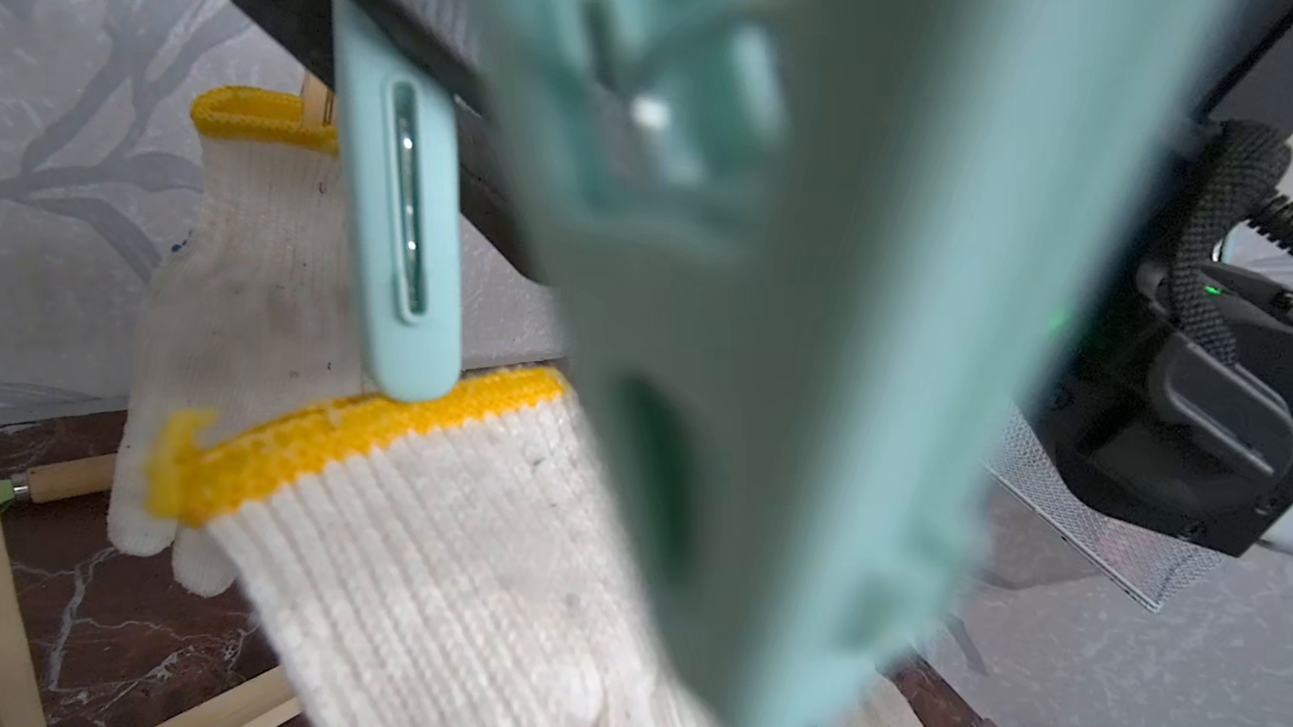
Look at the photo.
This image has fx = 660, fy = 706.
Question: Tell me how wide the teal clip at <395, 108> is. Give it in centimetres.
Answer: 1.4 cm

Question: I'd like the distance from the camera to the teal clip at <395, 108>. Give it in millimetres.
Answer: 81 mm

